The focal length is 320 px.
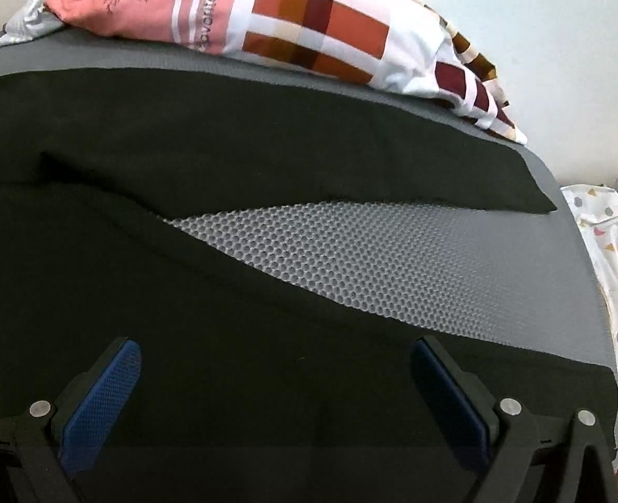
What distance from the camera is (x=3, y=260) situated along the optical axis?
136 millimetres

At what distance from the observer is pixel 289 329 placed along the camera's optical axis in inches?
7.27

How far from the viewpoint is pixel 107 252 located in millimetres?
169

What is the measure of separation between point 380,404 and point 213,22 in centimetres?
41.6

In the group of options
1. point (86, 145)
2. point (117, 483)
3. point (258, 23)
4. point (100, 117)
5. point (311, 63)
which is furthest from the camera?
point (311, 63)

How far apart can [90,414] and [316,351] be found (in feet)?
0.445

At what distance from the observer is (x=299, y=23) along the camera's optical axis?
1.011ft

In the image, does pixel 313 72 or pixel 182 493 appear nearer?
pixel 182 493

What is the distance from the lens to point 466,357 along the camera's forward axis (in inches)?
8.39

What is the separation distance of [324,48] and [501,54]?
407 millimetres

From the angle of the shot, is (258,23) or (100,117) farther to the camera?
(258,23)

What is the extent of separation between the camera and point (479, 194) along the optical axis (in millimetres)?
337

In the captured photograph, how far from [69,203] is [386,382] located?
0.240 metres

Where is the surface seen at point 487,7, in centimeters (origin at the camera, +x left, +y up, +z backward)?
(-34.1, 43.3, -38.7)

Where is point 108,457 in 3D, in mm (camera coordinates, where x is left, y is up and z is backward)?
(98, -107, -114)

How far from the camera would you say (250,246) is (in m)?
0.212

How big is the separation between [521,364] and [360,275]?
0.579ft

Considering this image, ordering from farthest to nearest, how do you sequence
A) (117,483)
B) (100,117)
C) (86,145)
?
(100,117), (86,145), (117,483)

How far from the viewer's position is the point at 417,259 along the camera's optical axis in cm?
25.3

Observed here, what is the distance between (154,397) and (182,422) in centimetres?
2.0

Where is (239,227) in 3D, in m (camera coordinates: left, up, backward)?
(0.048, 0.017, -0.218)

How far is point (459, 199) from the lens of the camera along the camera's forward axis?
1.034ft

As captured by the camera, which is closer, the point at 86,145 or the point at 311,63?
the point at 86,145
